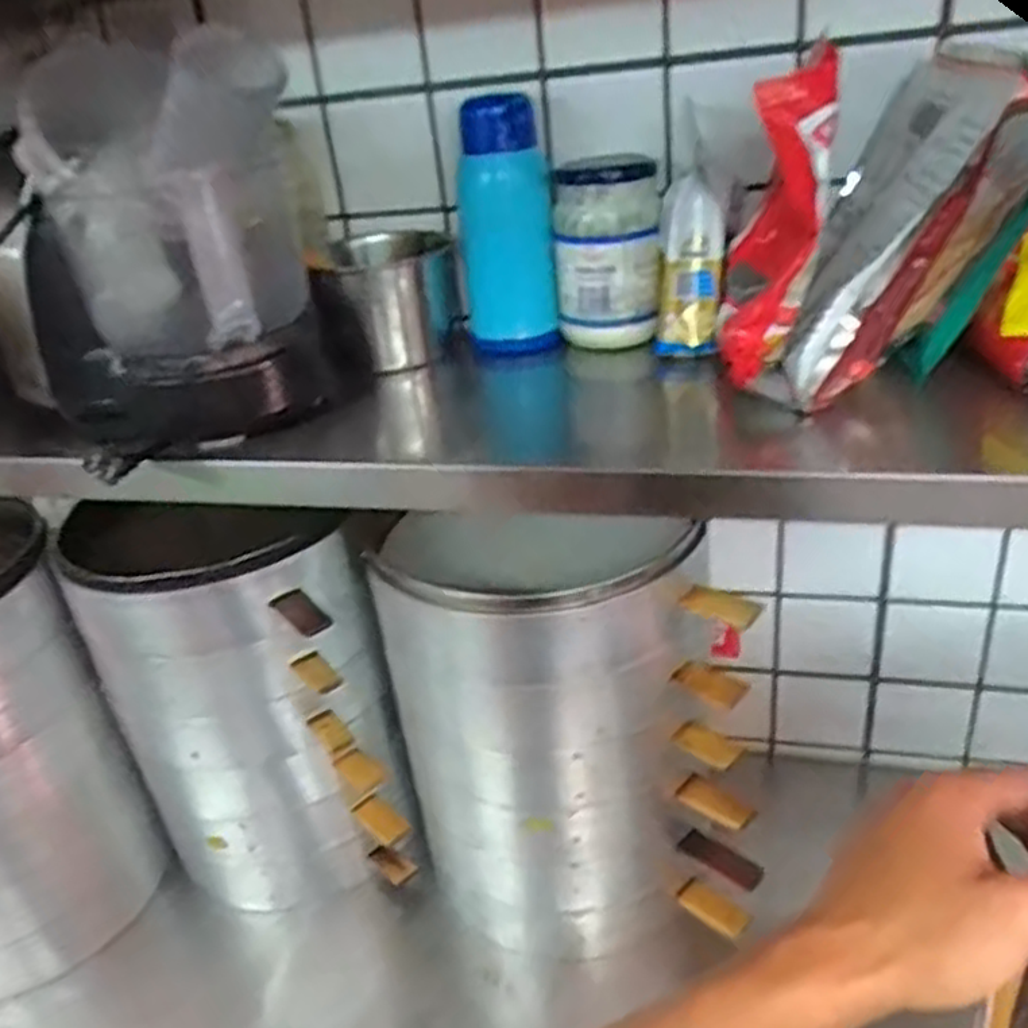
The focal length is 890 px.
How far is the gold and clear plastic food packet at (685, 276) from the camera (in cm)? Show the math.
Edge pixels: (696, 171), (683, 357)
Actual size: about 14.2 cm
Apparent size = sqrt((696 - 683)^2 + (357 - 171)^2) = 186 px
Distance = focal length * actual size / apparent size = 890 * 14.2 / 186 = 67.9 cm
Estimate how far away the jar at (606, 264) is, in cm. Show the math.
Edge pixels: (606, 155), (606, 351)
Actual size: about 16.0 cm
Apparent size = 351 - 155 = 196 px
Distance = focal length * actual size / apparent size = 890 * 16.0 / 196 = 72.7 cm
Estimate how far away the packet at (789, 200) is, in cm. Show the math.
Edge pixels: (812, 49), (757, 392)
Actual size: about 23.7 cm
Apparent size = sqrt((812 - 757)^2 + (392 - 49)^2) = 347 px
Distance = focal length * actual size / apparent size = 890 * 23.7 / 347 = 60.8 cm
